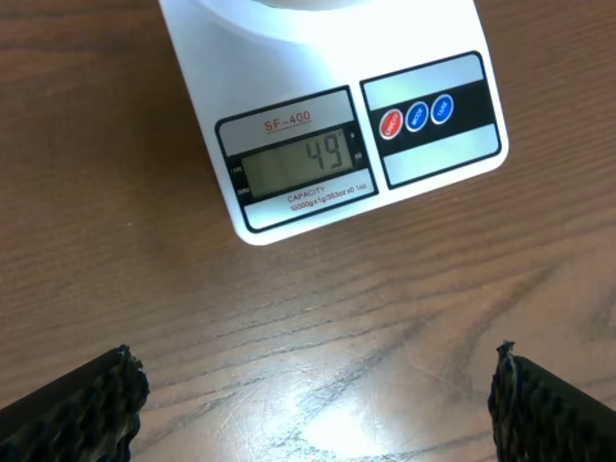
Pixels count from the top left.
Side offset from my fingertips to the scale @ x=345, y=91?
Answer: right by 1.2 cm
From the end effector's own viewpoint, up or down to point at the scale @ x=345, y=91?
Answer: up
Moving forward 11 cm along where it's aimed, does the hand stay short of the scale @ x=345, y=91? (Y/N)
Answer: Y
